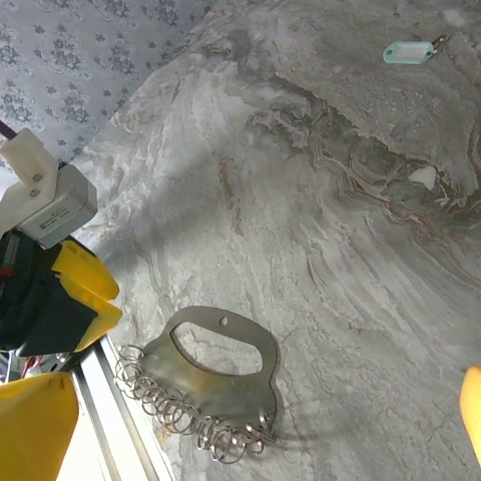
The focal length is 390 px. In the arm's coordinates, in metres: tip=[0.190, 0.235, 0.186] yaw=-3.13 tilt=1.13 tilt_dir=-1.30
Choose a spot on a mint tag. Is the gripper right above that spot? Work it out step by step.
Mint tag: at (405, 51)
Where the gripper would land: (417, 459)
Gap right in the image ≈ 0.072 m (as if seen from straight overhead; perspective puts the point's pixel left of the landing spot)
Gap up in the image ≈ 0.332 m
Image right, in the arm's axes = (cos(yaw), sin(yaw)) = (cos(-3.13), sin(-3.13)) = (-1.000, -0.012)
Image up, in the arm's axes = (-sin(yaw), cos(yaw)) = (0.012, -1.000)
Move = gap right × image right + gap up × image up = 0.072 × (-1.000, -0.012) + 0.332 × (0.012, -1.000) = (-0.068, -0.333) m
Target = tip + move = (0.190, 0.235) + (-0.068, -0.333) = (0.122, -0.098) m
Length of the move = √((-0.068)² + (-0.333)²) = 0.340 m
Lined up (within 0.02 m)? 0.340 ≥ 0.02, so no
